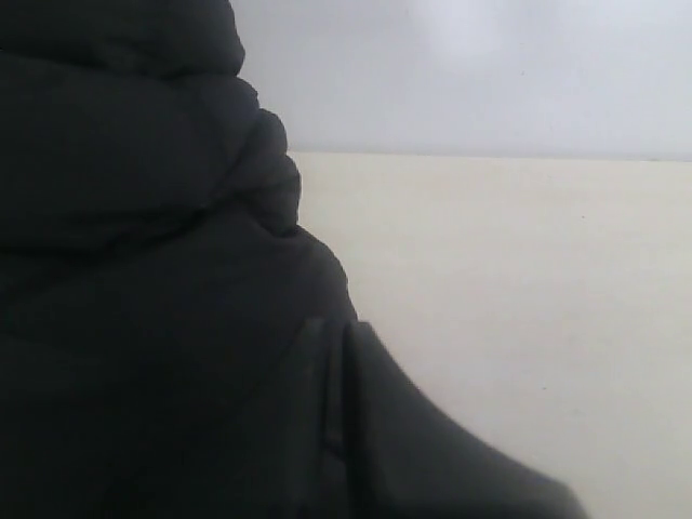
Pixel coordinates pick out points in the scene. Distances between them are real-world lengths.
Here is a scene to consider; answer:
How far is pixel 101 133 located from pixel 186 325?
0.055 metres

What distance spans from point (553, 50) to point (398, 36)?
178mm

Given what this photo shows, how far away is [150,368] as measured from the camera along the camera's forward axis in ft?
0.460

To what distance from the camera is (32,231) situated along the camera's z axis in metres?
0.127

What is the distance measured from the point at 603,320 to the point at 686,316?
2.70 inches

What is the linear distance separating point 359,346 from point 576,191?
58.1cm

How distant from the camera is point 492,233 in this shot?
53.4cm

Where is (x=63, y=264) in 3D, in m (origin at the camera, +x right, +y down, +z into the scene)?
(-0.070, 0.007, 0.133)

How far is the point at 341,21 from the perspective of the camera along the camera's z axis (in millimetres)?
590

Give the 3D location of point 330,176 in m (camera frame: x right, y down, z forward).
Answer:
(-0.016, -0.070, 0.632)

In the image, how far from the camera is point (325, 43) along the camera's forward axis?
603mm

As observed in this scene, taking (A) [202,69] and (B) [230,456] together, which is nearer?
(B) [230,456]

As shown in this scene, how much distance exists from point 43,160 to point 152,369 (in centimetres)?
5.8

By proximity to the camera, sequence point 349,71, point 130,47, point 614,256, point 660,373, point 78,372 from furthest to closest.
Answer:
point 349,71
point 614,256
point 660,373
point 130,47
point 78,372

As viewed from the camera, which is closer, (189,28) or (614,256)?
(189,28)

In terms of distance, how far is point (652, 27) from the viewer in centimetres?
60.0

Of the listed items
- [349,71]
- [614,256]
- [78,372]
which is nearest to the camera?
[78,372]

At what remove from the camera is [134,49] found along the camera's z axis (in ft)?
0.510

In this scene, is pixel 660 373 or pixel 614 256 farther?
pixel 614 256

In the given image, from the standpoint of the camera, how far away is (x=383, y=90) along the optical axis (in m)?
0.630

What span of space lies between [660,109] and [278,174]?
0.624m

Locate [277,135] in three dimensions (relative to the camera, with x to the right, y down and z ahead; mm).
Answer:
(-25, -38, 201)

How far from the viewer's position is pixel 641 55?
61.6cm
